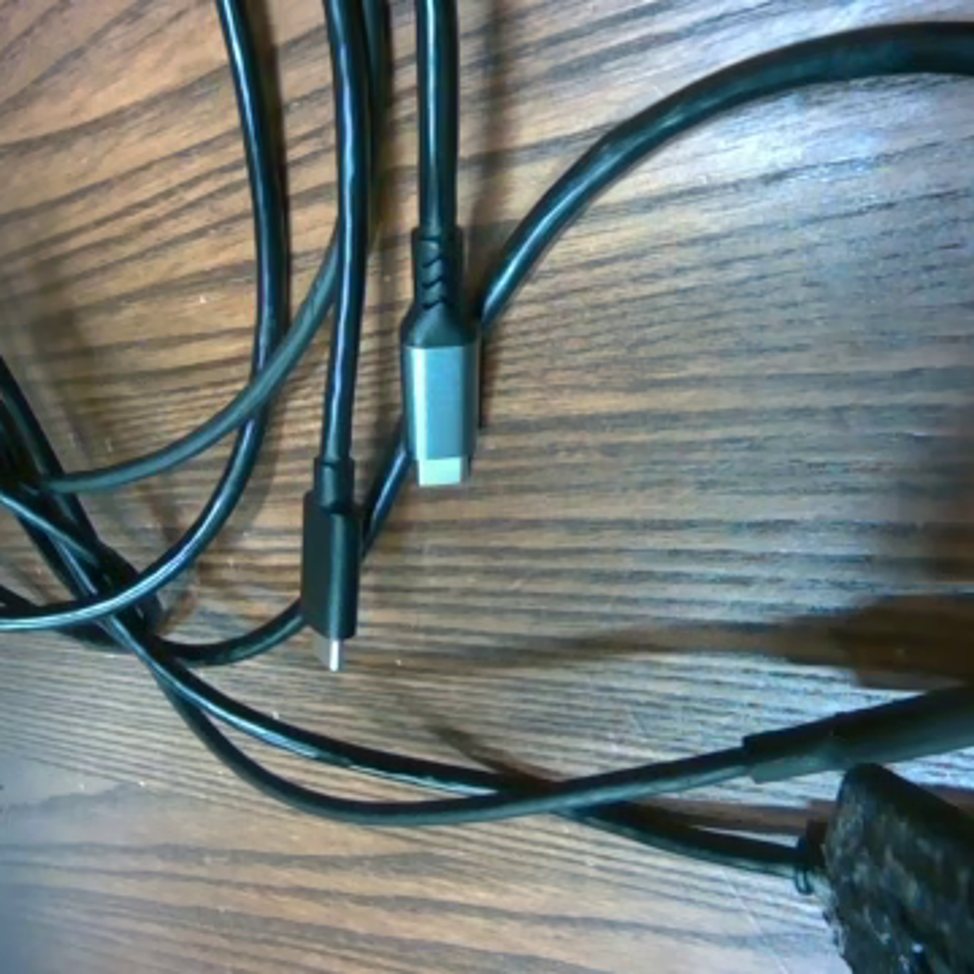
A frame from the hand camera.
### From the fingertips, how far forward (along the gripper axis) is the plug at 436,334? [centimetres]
4.7

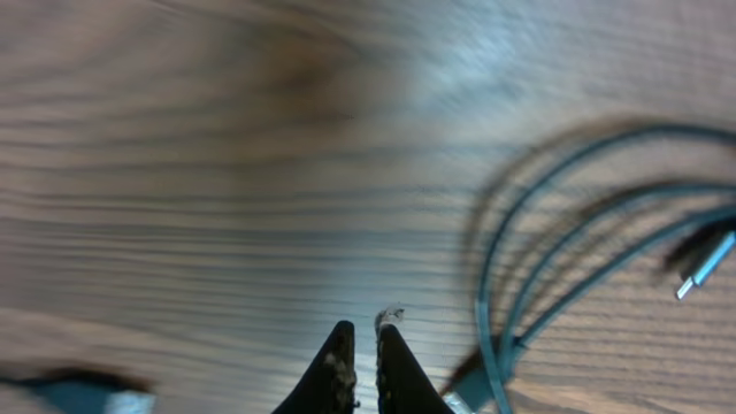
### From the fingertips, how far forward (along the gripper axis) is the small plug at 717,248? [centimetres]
4.9

